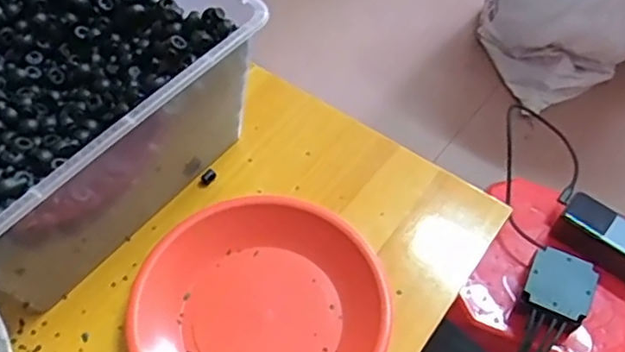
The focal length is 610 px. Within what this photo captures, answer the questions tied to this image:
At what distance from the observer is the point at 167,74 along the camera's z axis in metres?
0.496

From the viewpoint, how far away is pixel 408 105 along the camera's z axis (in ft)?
3.999

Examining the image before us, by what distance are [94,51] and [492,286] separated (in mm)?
527

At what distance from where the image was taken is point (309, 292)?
49.8cm

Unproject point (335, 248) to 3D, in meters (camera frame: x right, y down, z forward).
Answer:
(0.019, 0.060, 0.505)

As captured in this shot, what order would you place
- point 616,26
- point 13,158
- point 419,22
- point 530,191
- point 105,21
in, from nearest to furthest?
point 13,158 < point 105,21 < point 530,191 < point 616,26 < point 419,22

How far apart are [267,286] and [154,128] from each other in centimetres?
15.6

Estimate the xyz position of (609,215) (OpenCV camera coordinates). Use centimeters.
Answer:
(36.4, 4.8, 74.4)

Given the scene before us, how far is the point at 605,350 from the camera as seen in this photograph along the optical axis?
27.62 inches

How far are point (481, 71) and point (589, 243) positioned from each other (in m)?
0.579

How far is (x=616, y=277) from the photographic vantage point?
2.427 ft

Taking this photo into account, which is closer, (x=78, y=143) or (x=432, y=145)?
(x=78, y=143)

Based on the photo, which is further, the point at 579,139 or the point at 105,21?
the point at 579,139

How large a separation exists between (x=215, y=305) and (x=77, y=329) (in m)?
0.108

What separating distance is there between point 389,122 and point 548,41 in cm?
34.9

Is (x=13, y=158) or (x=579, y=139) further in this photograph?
(x=579, y=139)

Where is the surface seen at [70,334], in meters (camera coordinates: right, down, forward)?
(-0.189, 0.124, 0.473)

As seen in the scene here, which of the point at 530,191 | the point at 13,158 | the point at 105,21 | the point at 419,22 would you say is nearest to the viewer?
the point at 13,158

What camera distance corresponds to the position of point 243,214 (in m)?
0.518

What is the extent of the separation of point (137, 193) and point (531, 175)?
856 mm

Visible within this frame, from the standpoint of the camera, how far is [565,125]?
124.0cm

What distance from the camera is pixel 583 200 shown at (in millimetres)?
751

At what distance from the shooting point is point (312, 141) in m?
0.584
